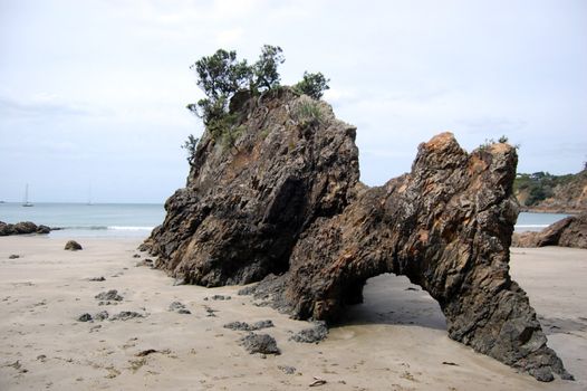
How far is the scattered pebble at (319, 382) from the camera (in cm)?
629.3
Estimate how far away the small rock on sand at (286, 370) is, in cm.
670.1
